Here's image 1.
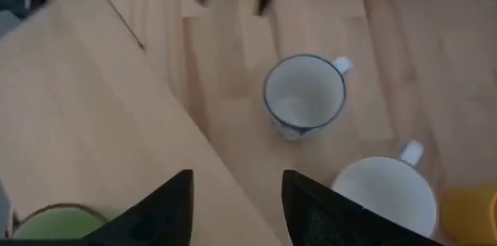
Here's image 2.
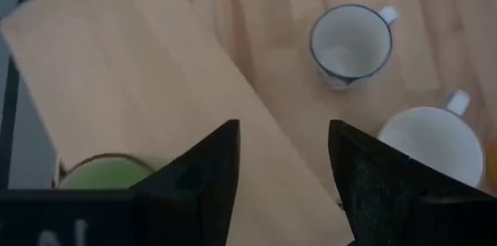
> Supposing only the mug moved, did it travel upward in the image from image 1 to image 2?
yes
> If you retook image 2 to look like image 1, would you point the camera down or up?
up
